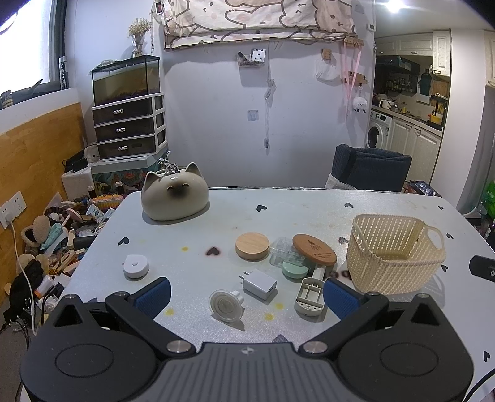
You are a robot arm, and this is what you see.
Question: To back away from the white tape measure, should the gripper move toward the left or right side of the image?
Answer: Right.

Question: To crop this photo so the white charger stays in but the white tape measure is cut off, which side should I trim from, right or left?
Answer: Left.

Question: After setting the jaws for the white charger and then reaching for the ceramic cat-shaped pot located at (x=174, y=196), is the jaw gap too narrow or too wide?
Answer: Too narrow.

